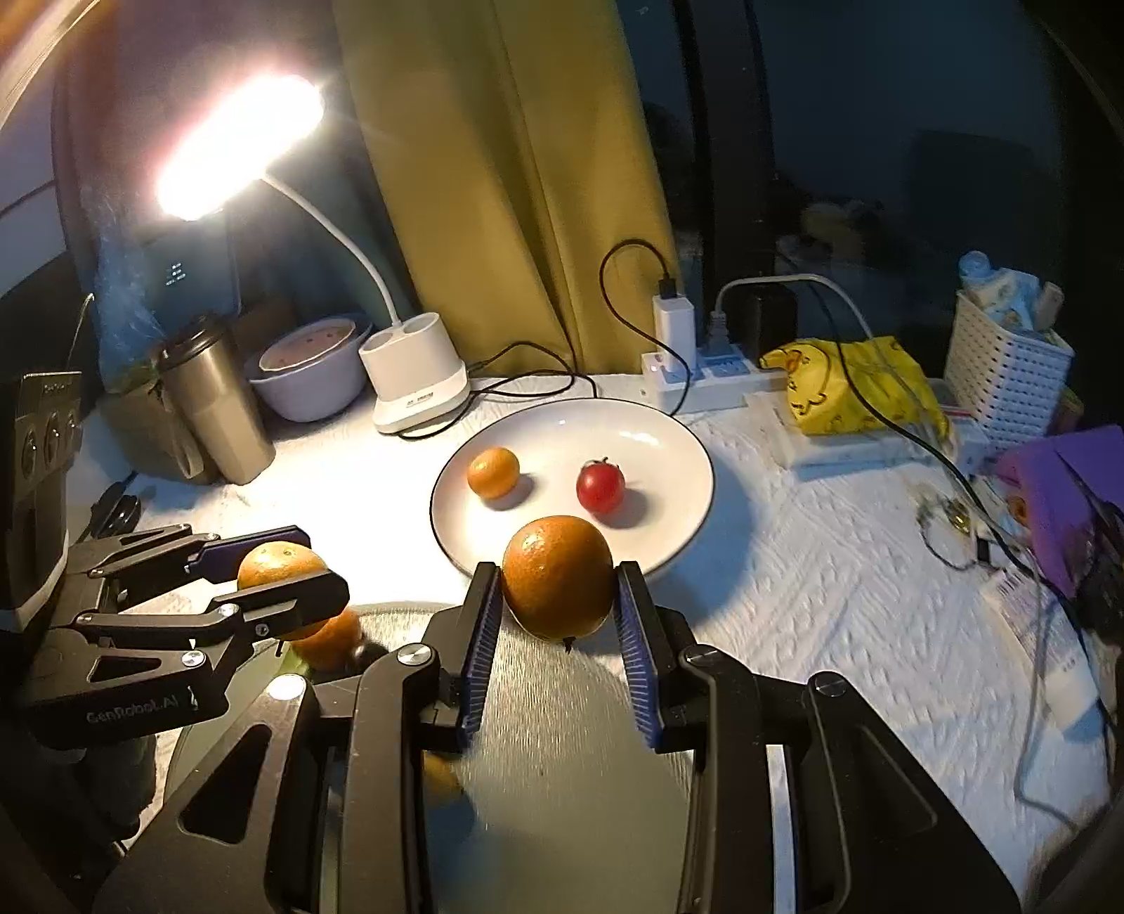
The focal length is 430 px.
(1) Sweeping your gaze from the left side of the picture, which of the steel tumbler or the small orange kumquat-like fruit located at (x=494, y=473) would you notice later? Format: JSON
Solution: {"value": "the small orange kumquat-like fruit"}
(2) Suppose the robot spins its wrist half a turn around the camera's viewing axis. Would the small orange kumquat-like fruit located at (x=494, y=473) then appear left or right of the steel tumbler? Format: JSON
Solution: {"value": "left"}
(3) Would a student be correct in claiming the camera is closer to the deep-orange round mandarin located at (x=559, y=574) than to the red tomato located at (x=601, y=486)? Format: JSON
Solution: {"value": "yes"}
